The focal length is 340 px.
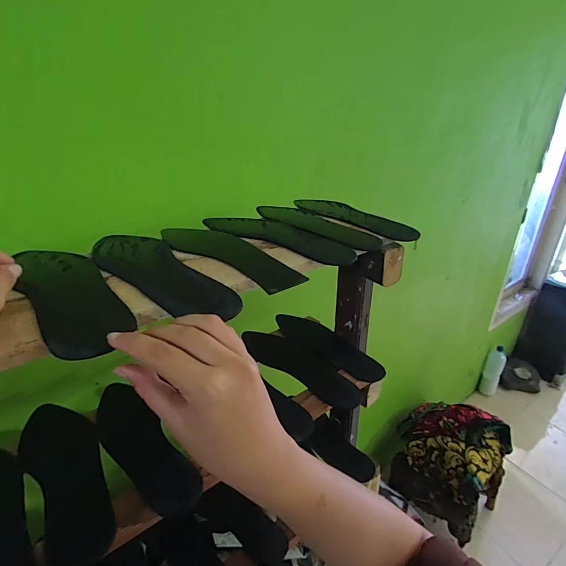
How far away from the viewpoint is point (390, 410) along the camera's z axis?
4.800ft

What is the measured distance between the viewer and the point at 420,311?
138.0cm

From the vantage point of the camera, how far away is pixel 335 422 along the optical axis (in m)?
0.721

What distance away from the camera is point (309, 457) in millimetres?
258

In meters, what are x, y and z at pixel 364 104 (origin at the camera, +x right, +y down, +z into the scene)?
(0.175, -0.385, 0.729)

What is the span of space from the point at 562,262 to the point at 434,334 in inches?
60.43

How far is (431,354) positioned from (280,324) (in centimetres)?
109.0

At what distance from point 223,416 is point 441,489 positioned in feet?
4.630

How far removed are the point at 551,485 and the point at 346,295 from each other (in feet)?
6.281

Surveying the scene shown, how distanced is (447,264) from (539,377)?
1362mm

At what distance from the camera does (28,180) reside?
1.546 ft

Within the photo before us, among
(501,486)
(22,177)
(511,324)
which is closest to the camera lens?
(22,177)

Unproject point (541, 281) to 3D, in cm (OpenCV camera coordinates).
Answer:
(168.0, -0.7, 220.0)

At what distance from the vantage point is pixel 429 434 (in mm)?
1335

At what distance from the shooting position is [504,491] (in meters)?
1.442

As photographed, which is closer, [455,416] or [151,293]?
[151,293]

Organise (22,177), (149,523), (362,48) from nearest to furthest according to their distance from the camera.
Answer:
(149,523), (22,177), (362,48)

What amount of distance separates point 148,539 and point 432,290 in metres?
1.215

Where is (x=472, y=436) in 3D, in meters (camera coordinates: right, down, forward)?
(0.730, 0.590, 1.303)

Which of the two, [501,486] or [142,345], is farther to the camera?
[501,486]

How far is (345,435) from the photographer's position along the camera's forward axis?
70.5 cm

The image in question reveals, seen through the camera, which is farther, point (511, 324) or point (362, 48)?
point (511, 324)

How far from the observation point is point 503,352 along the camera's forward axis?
195.8cm
